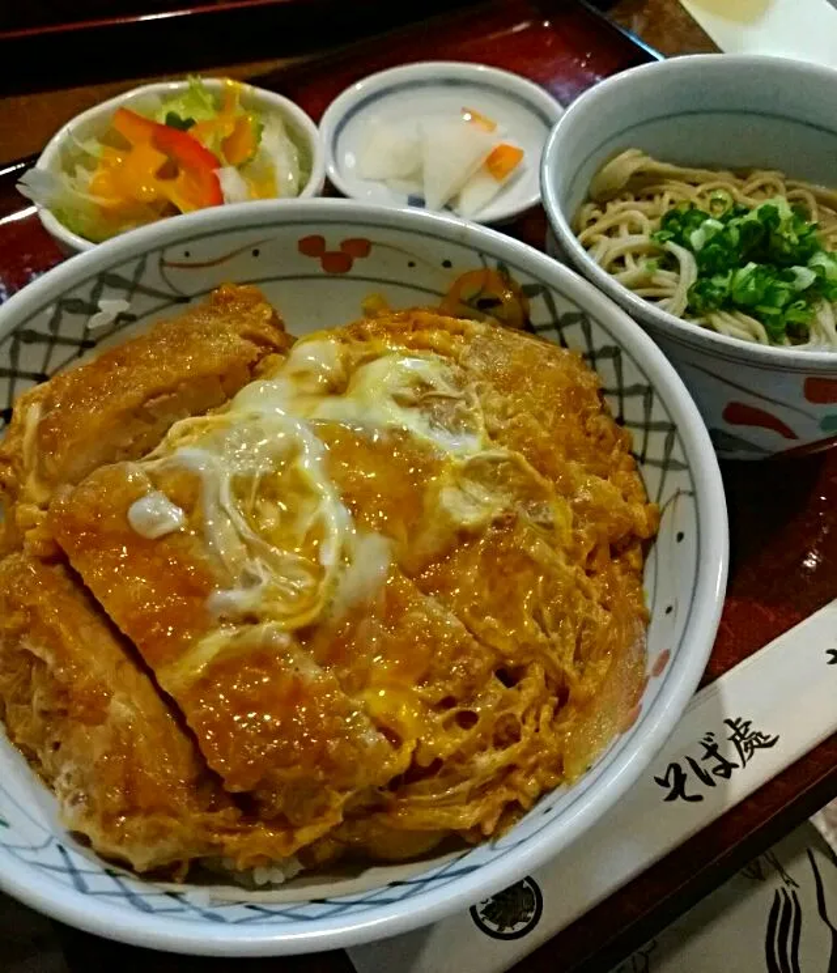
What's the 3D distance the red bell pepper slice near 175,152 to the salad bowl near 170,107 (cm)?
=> around 2.9 cm
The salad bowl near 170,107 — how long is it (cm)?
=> around 10.2 cm
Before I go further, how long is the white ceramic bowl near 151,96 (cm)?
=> around 9.4 cm
